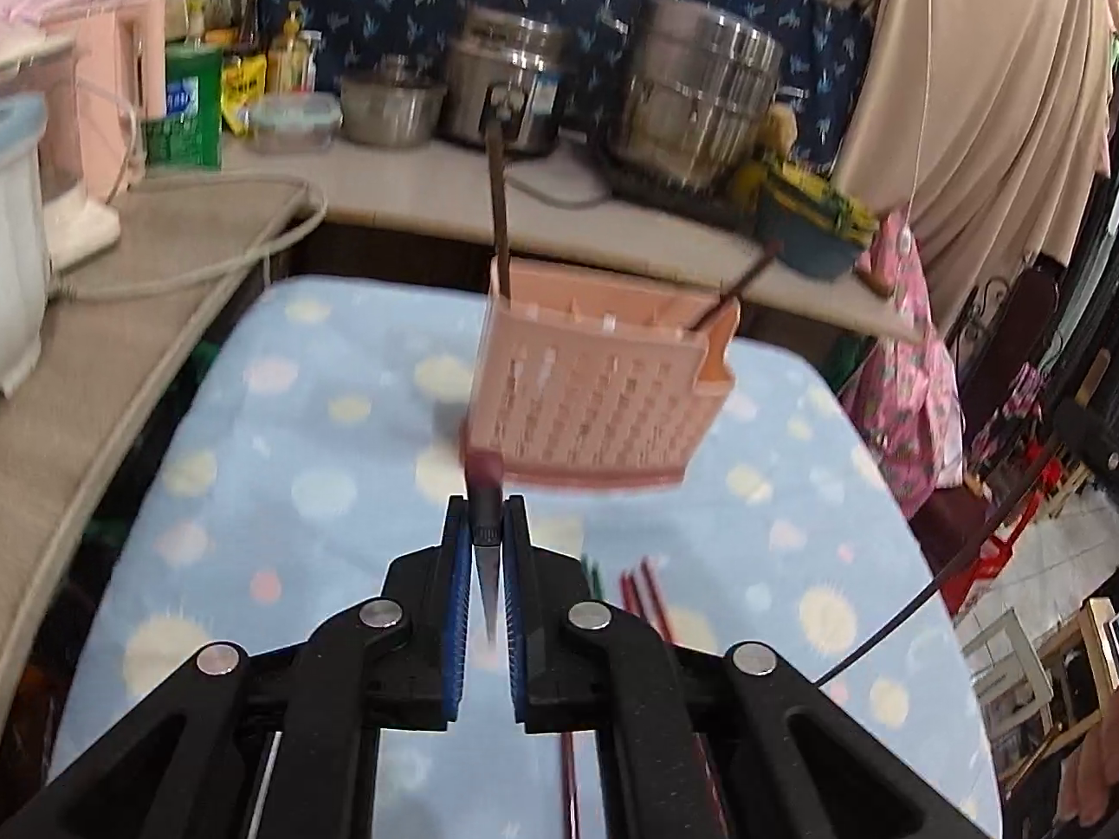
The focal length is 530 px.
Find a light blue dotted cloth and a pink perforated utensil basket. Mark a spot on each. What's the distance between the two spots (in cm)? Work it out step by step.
Light blue dotted cloth: pixel (308, 467), depth ~ 36.6 cm
Pink perforated utensil basket: pixel (597, 390), depth ~ 34.0 cm
Offset across the image ~ 20.8 cm
Depth offset = 36.6 - 34.0 = 2.6 cm
Total distance = sqrt(offset across the image**2 + depth offset**2) = sqrt(20.8**2 + 2.6**2) = 21.0 cm
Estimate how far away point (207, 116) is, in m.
0.600
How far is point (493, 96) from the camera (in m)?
0.823
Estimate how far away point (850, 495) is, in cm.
43.5
